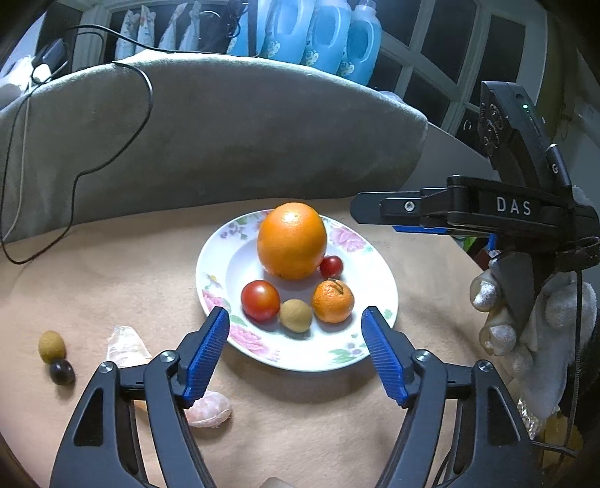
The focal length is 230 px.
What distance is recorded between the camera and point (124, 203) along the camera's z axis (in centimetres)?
22.3

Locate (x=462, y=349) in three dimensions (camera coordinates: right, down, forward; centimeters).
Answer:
(18.7, 11.2, 19.1)

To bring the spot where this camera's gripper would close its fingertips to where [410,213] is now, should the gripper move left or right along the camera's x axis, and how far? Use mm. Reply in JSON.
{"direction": "right", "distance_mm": 59}

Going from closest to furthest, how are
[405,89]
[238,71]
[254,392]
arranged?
[254,392], [238,71], [405,89]

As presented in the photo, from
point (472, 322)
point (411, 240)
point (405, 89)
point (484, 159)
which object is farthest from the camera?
point (405, 89)

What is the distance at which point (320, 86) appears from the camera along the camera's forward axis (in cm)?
22.8

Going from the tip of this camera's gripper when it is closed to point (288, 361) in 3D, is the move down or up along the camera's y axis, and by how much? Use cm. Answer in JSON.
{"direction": "down", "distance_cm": 3.8}

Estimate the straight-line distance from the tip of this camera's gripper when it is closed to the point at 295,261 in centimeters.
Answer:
6.2

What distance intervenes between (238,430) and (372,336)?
0.365 feet

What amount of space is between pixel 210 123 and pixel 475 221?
0.251 metres

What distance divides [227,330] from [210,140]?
0.692 feet

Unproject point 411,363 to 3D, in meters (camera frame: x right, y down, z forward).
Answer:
(0.042, 0.041, 0.069)

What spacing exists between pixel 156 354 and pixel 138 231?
5.86 inches

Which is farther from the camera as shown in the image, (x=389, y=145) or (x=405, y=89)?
(x=405, y=89)

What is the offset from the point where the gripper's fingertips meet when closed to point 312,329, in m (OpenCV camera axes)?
(0.014, 0.032, 0.055)

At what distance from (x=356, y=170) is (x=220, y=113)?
227 mm

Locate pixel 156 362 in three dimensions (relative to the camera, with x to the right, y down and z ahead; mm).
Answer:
(-51, 41, 66)

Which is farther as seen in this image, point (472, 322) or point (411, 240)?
point (411, 240)

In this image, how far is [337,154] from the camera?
31.2 centimetres

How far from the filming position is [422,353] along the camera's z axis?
0.234 feet

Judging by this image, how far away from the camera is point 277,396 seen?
5.58 inches

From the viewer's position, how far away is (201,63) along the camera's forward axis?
16.0 centimetres

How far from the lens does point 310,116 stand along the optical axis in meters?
0.255

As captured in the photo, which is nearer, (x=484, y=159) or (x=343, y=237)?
(x=343, y=237)

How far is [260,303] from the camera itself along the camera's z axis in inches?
6.66

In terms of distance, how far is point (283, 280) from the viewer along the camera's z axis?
21.9 cm

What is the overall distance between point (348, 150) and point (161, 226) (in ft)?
0.900
